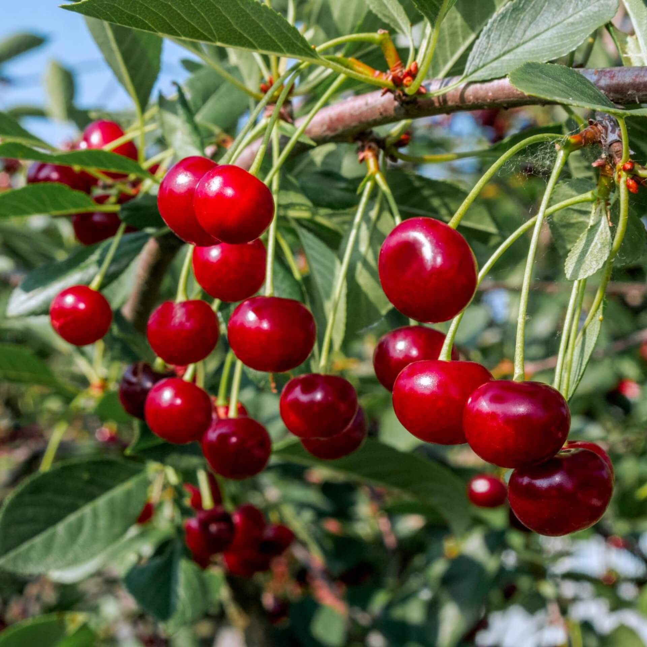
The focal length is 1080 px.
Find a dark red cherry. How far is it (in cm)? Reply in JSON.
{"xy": [516, 422], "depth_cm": 20.6}
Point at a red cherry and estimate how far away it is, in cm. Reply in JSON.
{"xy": [427, 270], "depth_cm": 21.5}
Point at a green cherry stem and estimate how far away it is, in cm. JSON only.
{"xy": [530, 264], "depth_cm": 21.9}
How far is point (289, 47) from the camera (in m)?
0.230
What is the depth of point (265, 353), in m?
0.246
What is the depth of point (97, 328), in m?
0.298
